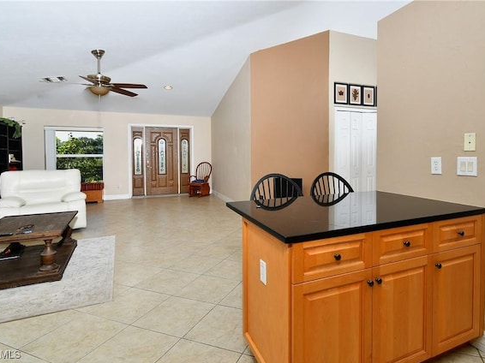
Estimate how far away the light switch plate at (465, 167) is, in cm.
180.0
